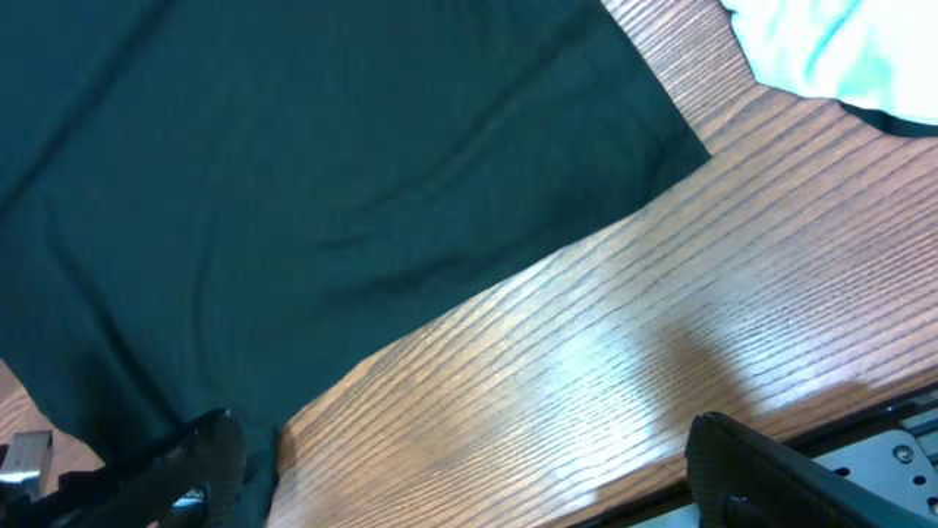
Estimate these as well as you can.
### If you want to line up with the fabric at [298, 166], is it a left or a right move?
left

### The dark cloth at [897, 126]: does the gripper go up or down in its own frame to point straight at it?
up

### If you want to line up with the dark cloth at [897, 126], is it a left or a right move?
right

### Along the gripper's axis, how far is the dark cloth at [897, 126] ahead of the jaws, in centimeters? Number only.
18.3

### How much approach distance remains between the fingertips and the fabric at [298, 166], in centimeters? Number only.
27.1

